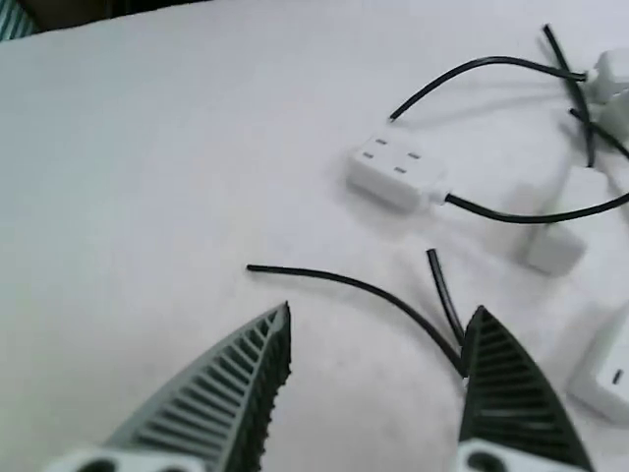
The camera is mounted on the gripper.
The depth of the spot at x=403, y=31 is 330 millimetres.
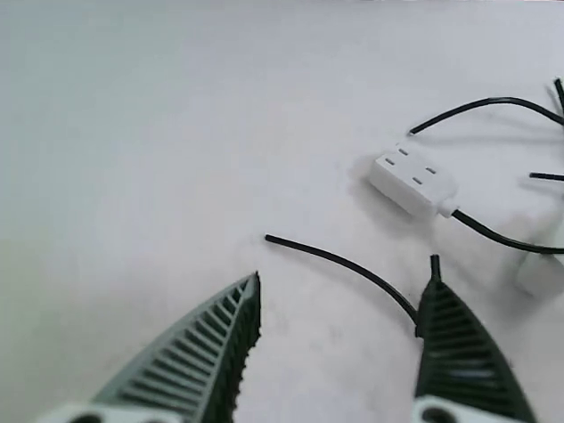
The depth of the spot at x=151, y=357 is 90 millimetres.
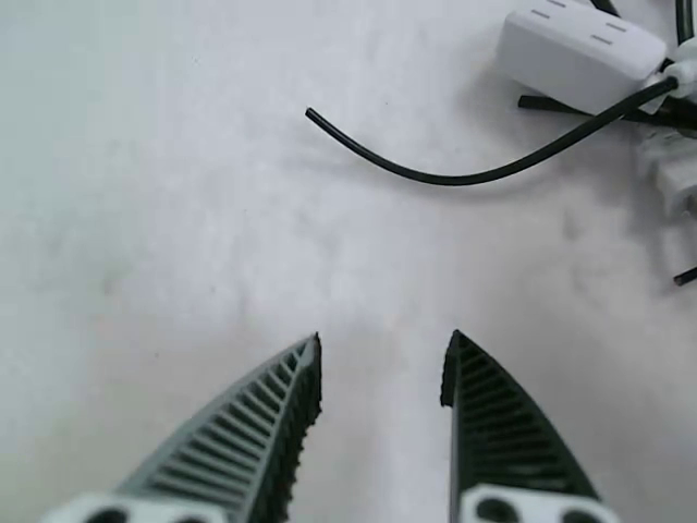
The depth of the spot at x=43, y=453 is 168 millimetres.
